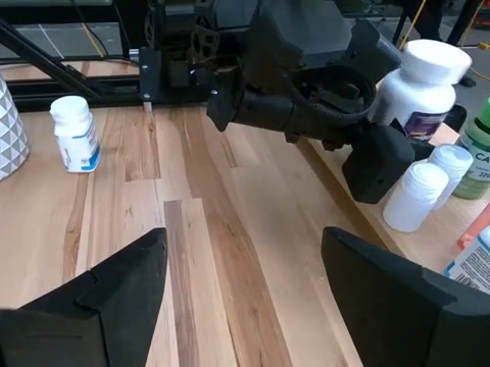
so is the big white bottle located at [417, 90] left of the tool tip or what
no
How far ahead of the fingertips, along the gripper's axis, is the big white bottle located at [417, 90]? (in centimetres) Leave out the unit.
20.3
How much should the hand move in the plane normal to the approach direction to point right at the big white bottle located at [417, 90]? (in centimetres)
right: 16.1 and up: 3.1
